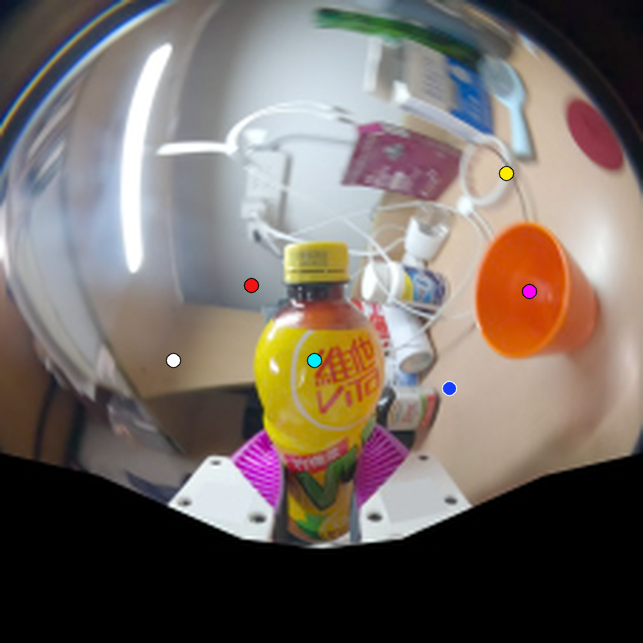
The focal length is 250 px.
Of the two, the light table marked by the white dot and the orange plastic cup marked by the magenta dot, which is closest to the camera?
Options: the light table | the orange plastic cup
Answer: the orange plastic cup
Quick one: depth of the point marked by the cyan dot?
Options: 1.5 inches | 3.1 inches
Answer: 3.1 inches
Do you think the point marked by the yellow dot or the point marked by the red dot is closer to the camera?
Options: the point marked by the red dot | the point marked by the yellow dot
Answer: the point marked by the yellow dot
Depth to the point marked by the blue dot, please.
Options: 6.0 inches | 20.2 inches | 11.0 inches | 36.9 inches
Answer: 11.0 inches
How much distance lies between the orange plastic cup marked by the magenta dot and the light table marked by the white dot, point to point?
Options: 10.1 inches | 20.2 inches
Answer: 20.2 inches
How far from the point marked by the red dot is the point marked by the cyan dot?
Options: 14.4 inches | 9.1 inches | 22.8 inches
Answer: 22.8 inches
